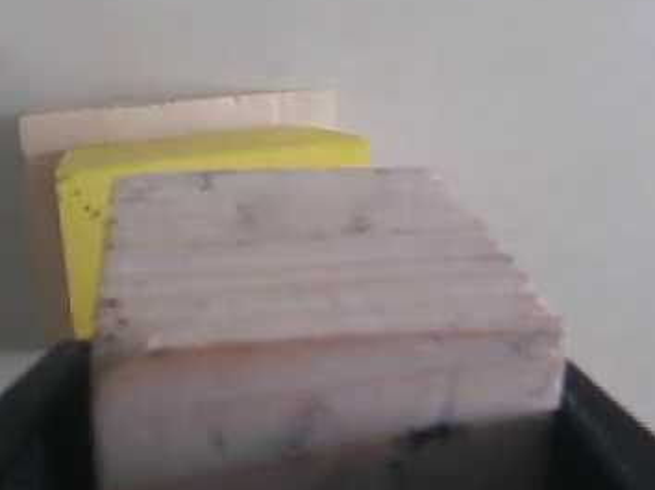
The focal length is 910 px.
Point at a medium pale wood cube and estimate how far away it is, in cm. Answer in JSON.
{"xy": [330, 367], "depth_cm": 9.2}
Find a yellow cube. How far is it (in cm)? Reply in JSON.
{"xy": [86, 172], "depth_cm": 16.5}
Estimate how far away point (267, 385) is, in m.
0.09
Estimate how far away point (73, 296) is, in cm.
16.6
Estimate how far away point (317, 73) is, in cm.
31.4
